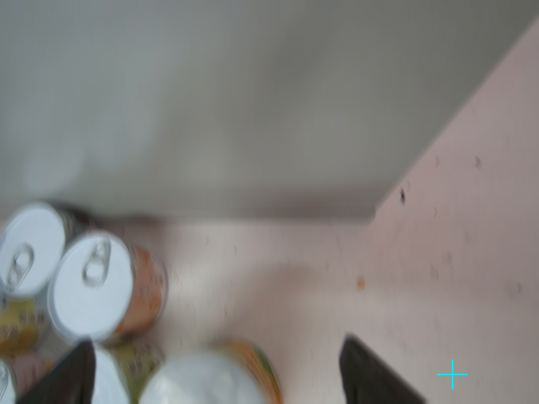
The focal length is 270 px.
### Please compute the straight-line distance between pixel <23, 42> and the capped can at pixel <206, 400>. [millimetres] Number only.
163

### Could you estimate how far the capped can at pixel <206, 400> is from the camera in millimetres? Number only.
134

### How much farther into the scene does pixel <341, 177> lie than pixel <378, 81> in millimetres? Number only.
71

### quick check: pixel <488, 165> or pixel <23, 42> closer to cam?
pixel <23, 42>

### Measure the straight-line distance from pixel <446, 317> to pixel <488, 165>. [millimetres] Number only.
118

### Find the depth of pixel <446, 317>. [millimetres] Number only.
221

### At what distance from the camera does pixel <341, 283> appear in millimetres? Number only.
231

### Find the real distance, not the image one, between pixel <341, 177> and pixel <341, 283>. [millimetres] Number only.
97

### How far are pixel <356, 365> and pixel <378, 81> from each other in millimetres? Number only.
87

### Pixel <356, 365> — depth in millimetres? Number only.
92

